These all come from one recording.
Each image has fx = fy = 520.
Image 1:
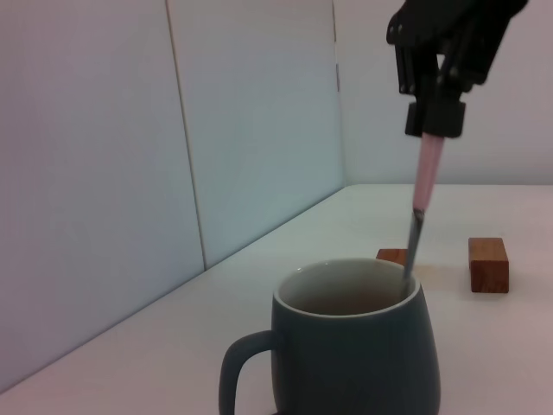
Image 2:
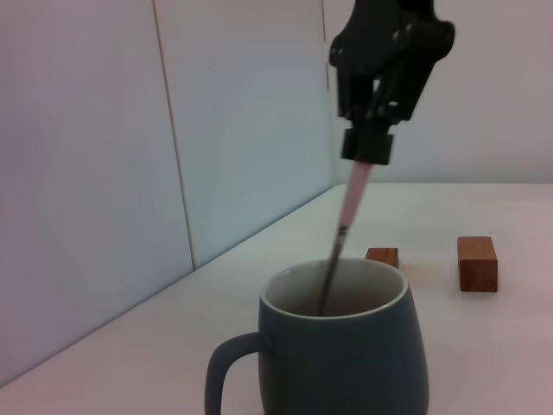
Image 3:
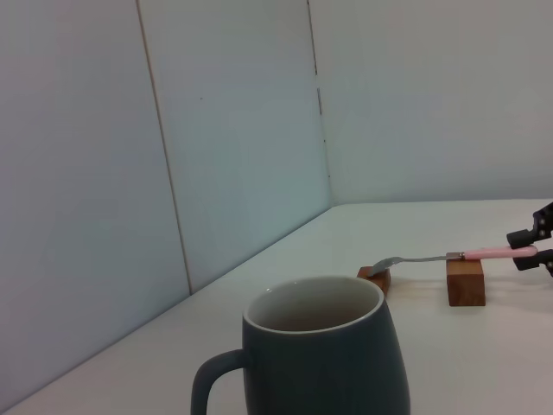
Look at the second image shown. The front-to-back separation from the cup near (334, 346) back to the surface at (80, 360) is 6.7in.
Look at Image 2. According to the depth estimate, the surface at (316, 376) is 9.8in from the camera.
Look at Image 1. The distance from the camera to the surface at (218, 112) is 22.9in.
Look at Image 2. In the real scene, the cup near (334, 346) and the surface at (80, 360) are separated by 9.9in, point to point.
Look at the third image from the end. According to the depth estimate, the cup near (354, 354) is 9.9in from the camera.
